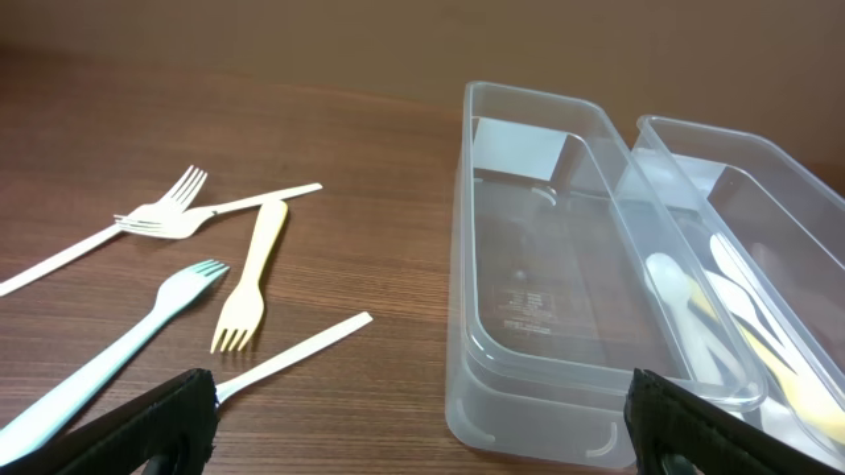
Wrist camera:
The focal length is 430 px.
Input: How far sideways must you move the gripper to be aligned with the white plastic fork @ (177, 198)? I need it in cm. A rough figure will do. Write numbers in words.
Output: Left twenty-one centimetres
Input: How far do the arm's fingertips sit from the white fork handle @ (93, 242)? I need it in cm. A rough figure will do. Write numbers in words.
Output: Thirty-three centimetres
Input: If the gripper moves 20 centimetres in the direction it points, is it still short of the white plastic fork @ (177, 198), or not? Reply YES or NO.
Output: YES
